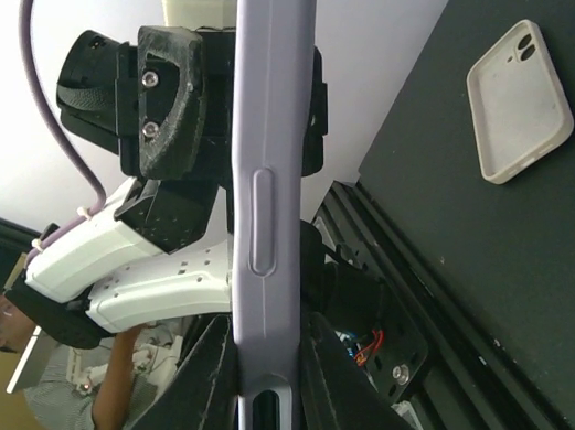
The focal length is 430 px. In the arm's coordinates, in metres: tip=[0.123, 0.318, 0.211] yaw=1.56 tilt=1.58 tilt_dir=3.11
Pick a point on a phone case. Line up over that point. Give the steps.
Phone case: at (521, 116)
Going straight down, the gripper lands: right of the image
Error right in the image: about 0.067 m (measured in the arm's xy plane; from this camera angle, the point appears left of the landing spot)
Error up in the image: about 0.268 m
Image right, in the arm's axes = (cos(yaw), sin(yaw)) = (cos(1.56), sin(1.56)) = (0.011, 1.000)
Image up, in the arm's axes = (-sin(yaw), cos(yaw)) = (-1.000, 0.011)
Move = error right * image right + error up * image up = 0.067 * (0.011, 1.000) + 0.268 * (-1.000, 0.011) = (-0.267, 0.070) m
Goal = tip + move = (0.123, 0.318) + (-0.267, 0.070) = (-0.144, 0.388) m
Length of the move = sqrt((-0.267)^2 + 0.070^2) = 0.276 m
Already lined up (within 0.02 m)? 0.276 >= 0.02, so no
